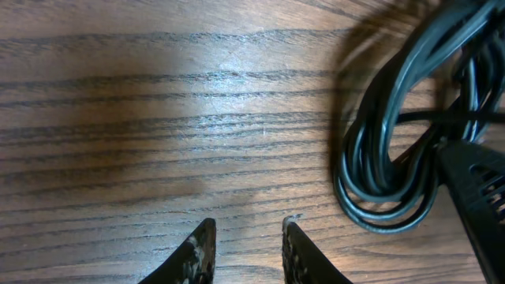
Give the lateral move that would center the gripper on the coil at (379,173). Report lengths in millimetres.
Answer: The sideways correction needed to align the end effector with the coil at (379,173) is 62 millimetres to the right.
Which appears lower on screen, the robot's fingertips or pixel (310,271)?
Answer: In the picture, pixel (310,271) appears lower than the robot's fingertips.
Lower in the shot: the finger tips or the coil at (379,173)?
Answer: In the shot, the finger tips appear lower than the coil at (379,173).
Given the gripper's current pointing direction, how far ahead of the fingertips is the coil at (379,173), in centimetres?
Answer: Depth-wise, along the approach, the coil at (379,173) lies in front of the fingers by 3.4 centimetres.
